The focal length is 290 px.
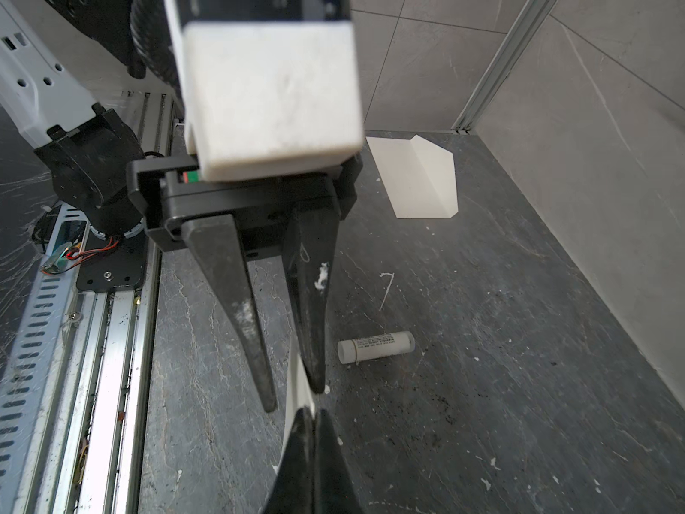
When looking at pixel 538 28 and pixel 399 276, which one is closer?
pixel 399 276

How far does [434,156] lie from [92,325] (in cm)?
62.6

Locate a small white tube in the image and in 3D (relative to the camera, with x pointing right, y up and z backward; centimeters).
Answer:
(375, 347), at (3.8, -10.4, -35.9)

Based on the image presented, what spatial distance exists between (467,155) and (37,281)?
798 mm

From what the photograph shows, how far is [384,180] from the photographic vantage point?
578 millimetres

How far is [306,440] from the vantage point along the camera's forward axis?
76 mm

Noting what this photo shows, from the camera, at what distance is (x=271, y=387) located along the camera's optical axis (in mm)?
124

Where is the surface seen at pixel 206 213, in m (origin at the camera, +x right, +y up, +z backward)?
(-0.058, 0.017, -0.117)

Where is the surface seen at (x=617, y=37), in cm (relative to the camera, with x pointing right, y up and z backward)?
(45.6, 34.4, -53.9)

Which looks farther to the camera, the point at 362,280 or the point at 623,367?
the point at 623,367

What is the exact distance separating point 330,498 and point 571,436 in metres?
0.470

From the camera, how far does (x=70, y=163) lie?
0.836 feet

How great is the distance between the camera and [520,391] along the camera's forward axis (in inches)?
16.10

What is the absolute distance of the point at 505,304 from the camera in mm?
485

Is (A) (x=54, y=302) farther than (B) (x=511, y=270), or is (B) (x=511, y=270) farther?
(B) (x=511, y=270)

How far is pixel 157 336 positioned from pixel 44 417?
11.5 centimetres

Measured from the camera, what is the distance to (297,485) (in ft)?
0.205

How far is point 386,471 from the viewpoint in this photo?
313mm
